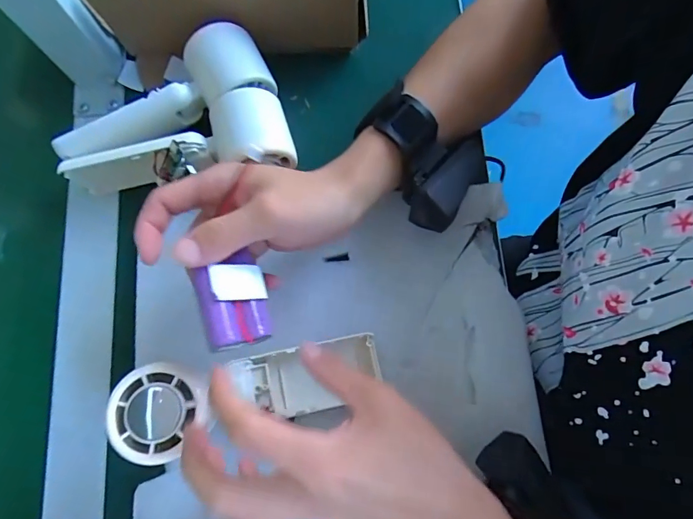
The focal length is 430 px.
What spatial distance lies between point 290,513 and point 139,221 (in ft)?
0.561

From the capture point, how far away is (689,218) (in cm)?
22.5

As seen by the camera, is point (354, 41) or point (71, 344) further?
point (354, 41)

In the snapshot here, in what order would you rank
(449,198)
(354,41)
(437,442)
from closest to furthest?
1. (437,442)
2. (449,198)
3. (354,41)

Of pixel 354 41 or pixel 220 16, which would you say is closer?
pixel 220 16

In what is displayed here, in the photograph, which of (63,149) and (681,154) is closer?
(681,154)

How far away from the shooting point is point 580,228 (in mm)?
278

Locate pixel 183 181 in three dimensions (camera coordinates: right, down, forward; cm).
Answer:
(-9.2, -4.4, 24.1)

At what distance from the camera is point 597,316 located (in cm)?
26.1

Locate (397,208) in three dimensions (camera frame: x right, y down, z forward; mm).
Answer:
(40, -40, 334)

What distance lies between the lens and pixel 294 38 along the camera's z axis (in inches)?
13.83

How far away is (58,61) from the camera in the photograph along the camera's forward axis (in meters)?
0.341

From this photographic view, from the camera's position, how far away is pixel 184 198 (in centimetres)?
24.1

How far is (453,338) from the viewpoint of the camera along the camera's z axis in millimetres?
306

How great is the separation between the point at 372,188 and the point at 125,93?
0.244 m

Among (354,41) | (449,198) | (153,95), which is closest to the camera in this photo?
(449,198)

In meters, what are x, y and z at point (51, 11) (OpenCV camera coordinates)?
(-0.203, -0.171, 0.294)

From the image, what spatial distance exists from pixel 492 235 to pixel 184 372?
0.783 ft

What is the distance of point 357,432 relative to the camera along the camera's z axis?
0.208 metres

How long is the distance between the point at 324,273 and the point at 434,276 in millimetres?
83

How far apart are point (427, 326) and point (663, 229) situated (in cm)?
15.2

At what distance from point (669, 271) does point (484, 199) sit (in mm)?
133

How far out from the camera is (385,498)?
0.659 feet
